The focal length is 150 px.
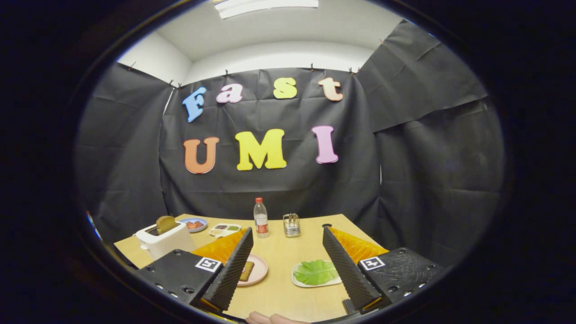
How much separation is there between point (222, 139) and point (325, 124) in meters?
0.80

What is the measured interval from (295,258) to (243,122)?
3.431ft

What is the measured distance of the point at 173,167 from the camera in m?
0.89

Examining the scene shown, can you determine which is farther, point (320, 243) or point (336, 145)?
point (336, 145)

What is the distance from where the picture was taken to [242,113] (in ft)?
3.35

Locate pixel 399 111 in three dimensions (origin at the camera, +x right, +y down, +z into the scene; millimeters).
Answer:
(711, -404, 690)

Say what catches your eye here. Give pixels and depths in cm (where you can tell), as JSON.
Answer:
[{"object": "small metal rack", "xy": [292, 225], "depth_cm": 62.8}, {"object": "white toaster", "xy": [164, 240]}, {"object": "white tray", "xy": [300, 284]}, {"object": "blue plate", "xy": [194, 223], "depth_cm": 65.6}, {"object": "water bottle", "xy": [260, 219]}, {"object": "pink plate", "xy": [259, 270], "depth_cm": 33.6}]

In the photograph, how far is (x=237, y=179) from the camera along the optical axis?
100.0cm

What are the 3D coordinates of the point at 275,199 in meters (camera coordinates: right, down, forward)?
(-0.118, 0.277, 1.003)

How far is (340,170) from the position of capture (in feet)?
3.42

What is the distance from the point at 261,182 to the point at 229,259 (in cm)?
95.9

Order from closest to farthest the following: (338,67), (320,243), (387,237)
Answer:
(320,243)
(387,237)
(338,67)

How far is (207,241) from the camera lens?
0.51 metres

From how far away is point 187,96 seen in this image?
0.96m

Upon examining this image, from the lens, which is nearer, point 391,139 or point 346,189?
point 391,139

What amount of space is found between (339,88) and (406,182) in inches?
39.66

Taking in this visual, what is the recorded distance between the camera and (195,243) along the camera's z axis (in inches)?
18.14

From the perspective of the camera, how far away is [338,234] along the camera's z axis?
11.8cm
